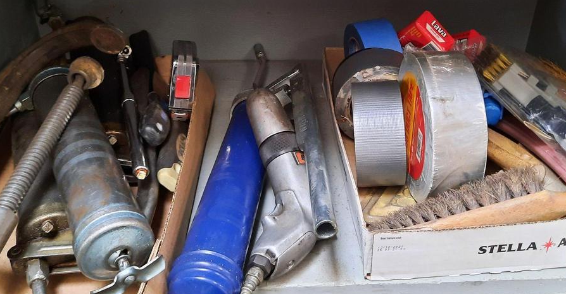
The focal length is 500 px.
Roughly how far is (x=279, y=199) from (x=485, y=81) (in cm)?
33

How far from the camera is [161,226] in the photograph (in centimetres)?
56

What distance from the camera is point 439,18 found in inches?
34.8

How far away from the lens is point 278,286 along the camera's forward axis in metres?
0.47

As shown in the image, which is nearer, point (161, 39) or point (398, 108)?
point (398, 108)

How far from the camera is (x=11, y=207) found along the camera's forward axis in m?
0.43

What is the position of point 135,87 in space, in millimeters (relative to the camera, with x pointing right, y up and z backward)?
(-206, 83, -717)

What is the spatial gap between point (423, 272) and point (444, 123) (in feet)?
0.48

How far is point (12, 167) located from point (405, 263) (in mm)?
497

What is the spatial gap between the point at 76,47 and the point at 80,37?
15 millimetres

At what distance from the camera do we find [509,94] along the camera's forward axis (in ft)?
2.05

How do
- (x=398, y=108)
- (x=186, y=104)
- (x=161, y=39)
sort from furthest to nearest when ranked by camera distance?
(x=161, y=39) → (x=186, y=104) → (x=398, y=108)

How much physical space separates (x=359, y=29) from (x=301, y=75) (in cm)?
10

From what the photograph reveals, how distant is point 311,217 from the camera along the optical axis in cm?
50

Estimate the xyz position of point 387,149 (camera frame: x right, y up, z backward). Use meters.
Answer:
(0.11, 0.00, -0.54)

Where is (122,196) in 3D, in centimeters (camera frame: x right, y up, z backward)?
(-15, -5, -47)

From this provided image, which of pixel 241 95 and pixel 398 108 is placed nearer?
pixel 398 108

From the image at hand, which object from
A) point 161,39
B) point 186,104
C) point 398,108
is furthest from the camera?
point 161,39

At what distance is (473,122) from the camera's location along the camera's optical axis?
19.4 inches

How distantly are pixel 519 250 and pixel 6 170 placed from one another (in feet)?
1.98

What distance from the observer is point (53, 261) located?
49 centimetres

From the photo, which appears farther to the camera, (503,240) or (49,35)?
(49,35)

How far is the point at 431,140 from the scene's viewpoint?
1.63ft
